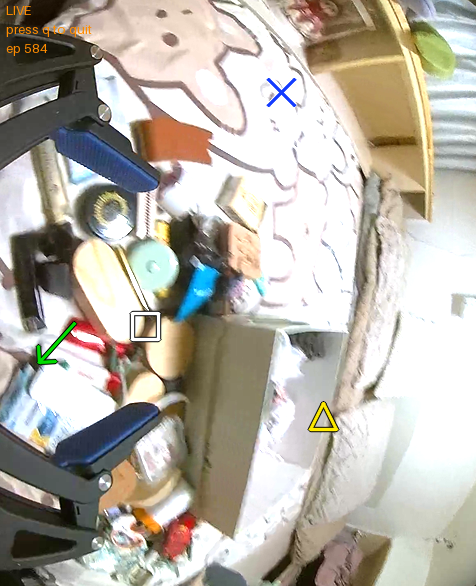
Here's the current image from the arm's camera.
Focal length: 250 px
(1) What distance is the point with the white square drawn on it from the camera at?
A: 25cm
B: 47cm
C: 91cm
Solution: A
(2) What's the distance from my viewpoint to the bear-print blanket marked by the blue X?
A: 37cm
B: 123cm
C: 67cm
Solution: A
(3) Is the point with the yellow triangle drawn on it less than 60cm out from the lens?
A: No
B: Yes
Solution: B
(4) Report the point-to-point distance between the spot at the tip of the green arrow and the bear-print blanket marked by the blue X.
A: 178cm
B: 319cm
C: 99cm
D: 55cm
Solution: D
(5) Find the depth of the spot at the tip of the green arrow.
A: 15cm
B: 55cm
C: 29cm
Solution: A
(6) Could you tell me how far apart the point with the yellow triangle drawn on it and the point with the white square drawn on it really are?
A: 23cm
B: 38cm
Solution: B
